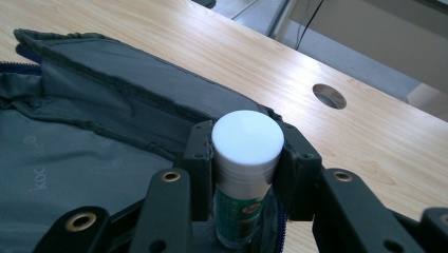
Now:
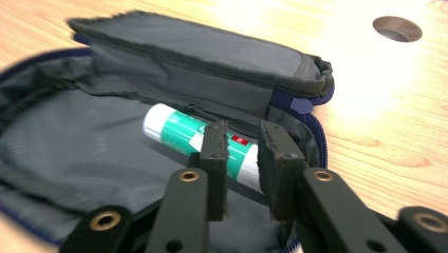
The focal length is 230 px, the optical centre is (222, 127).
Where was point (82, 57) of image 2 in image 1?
[28, 75]
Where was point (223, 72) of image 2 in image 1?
[193, 117]
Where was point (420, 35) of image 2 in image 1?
[344, 104]
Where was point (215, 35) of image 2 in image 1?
[181, 76]
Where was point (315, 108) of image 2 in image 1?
hidden
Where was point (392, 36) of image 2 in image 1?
[326, 101]
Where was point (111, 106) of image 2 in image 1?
[56, 135]
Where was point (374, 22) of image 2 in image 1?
[313, 87]
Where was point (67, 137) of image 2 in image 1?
out of view
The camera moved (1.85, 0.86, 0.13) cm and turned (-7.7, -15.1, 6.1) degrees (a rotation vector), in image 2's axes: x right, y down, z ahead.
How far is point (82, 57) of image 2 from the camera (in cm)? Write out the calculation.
Match in image 1: (28, 75)
Lens distortion: small
With the camera's turn undone = (28, 75) rotated by (7.7, 15.1, -6.1) degrees = (105, 68)
Parallax in x = 105 − 82 = 23 px
Pixels from centre = 105 − 222 = -117 px
Depth = (focal length × move right − pixels from centre × move ahead) ÷ parallax = (230 × 1.85 − (-117) × 0.13) ÷ 23 = (425.5 − (-15.21)) ÷ 23 = 440.71 ÷ 23 = 19.2 cm
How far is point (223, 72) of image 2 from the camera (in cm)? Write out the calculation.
Match in image 1: (193, 117)
Lens distortion: small
With the camera's turn undone = (193, 117) rotated by (7.7, 15.1, -6.1) degrees = (251, 85)
Parallax in x = 251 − 223 = 28 px
Pixels from centre = 251 − 222 = 29 px
Depth = (focal length × move right − pixels from centre × move ahead) ÷ parallax = (230 × 1.85 − 29 × 0.13) ÷ 28 = (425.5 − 3.77) ÷ 28 = 421.73 ÷ 28 = 15.1 cm
